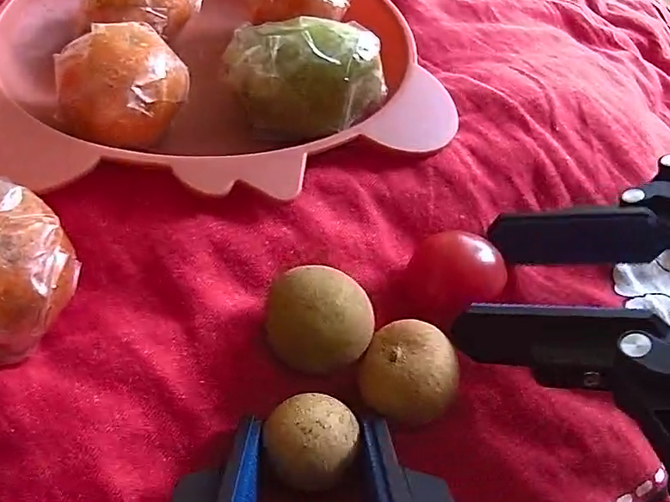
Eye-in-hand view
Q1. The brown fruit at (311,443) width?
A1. 2.0 centimeters.

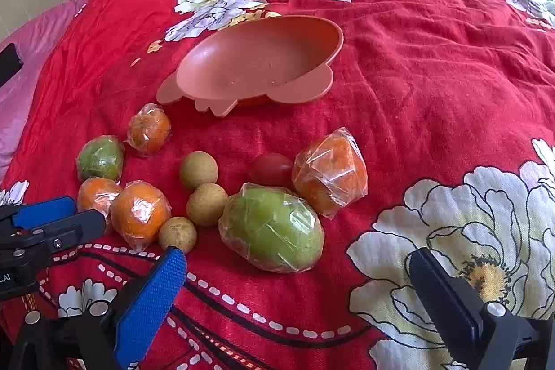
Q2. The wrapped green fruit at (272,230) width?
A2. 5.3 centimeters.

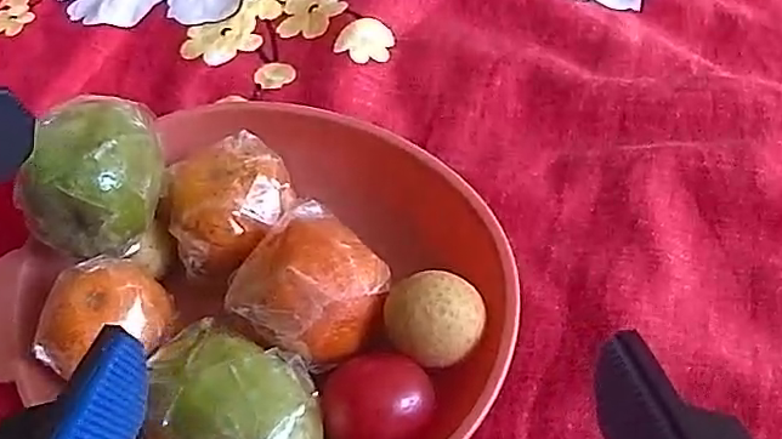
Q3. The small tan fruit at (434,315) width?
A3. 2.6 centimeters.

